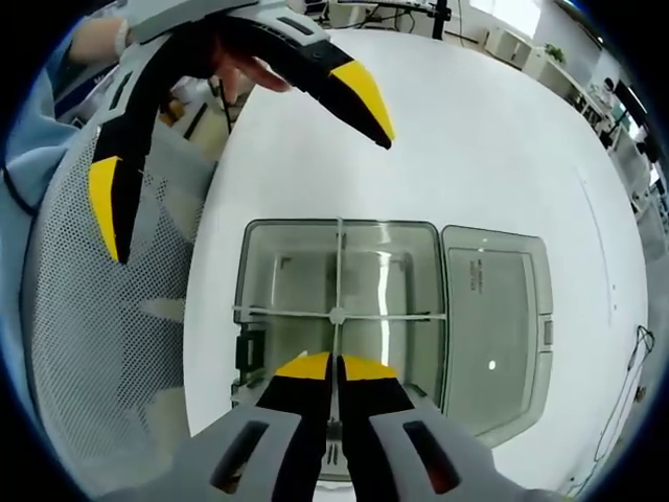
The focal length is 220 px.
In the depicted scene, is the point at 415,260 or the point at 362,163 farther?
the point at 362,163

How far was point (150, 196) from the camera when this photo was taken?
151mm

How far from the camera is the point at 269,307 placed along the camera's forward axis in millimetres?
156

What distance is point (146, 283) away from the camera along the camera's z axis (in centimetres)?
15.8

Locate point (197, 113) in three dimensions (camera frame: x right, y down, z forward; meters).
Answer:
(-1.155, -1.189, 1.291)

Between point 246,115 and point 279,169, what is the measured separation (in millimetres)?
125

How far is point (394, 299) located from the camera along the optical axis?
153 mm

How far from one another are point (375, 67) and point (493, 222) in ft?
0.979

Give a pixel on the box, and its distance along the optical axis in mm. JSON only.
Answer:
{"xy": [274, 273], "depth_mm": 164}

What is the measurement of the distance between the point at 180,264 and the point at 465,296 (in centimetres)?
25.5

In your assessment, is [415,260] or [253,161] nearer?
[415,260]

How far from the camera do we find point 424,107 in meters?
0.218

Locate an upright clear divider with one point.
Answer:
[336,260]

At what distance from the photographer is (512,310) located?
12.0cm

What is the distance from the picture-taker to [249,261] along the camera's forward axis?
124 millimetres

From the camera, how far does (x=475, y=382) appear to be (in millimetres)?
113

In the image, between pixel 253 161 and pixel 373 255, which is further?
pixel 253 161

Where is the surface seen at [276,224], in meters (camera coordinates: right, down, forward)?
(-0.034, -0.018, 0.126)

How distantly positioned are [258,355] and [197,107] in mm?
2116

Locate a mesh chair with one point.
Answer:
(105,313)
